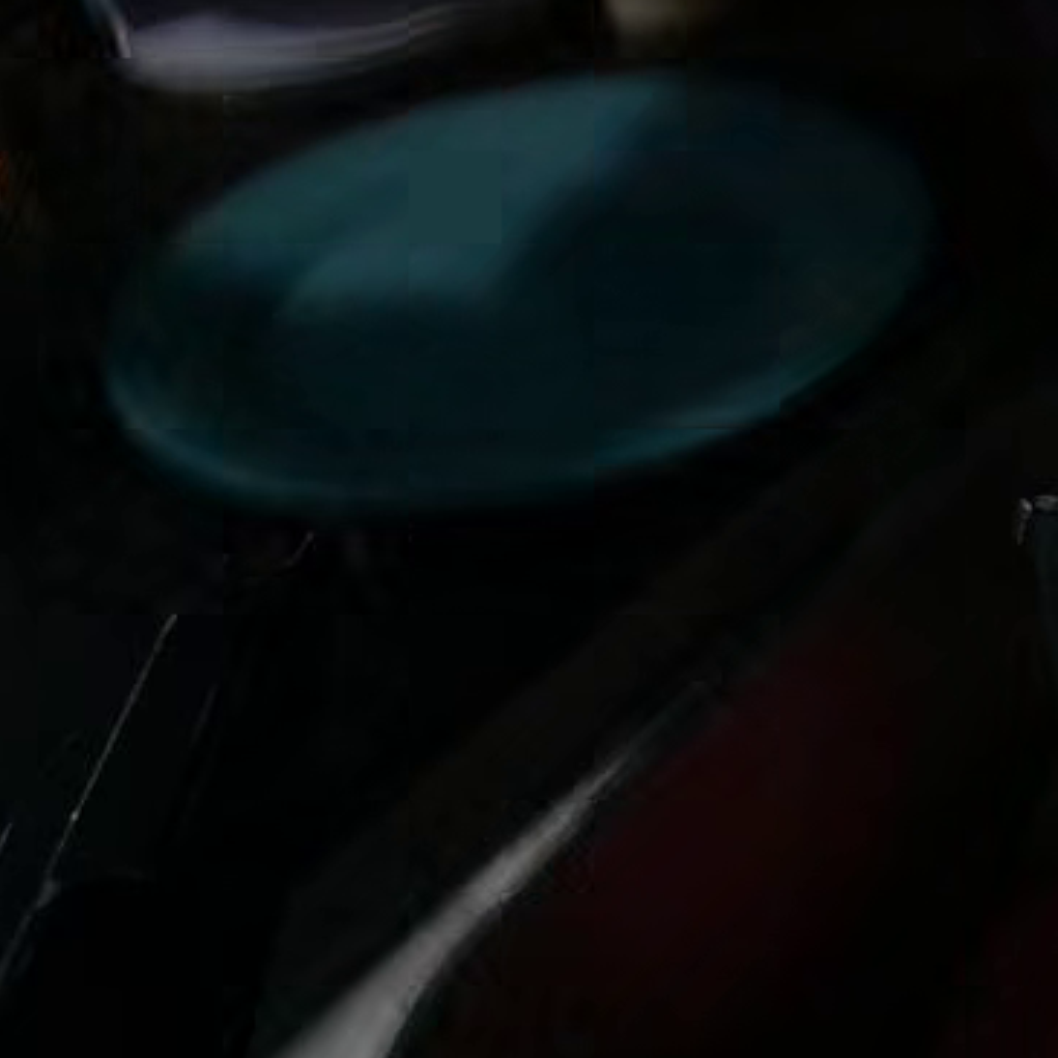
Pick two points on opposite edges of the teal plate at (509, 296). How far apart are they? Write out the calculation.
Physical size ~ 20.9 cm
Edges: (107, 377), (931, 213)
Size in the image = sqrt((931 - 107)**2 + (377 - 213)**2) = 840 px
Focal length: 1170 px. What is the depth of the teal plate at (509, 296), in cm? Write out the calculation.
Distance = focal length * physical size / size in the image = 1170 * 20.9 / 840 = 29.1 cm
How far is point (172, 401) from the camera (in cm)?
27.7
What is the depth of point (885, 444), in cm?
24.3
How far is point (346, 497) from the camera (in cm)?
24.1
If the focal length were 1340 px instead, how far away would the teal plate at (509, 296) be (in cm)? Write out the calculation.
Distance = focal length * physical size / size in the image = 1340 * 20.9 / 840 = 33.3 cm
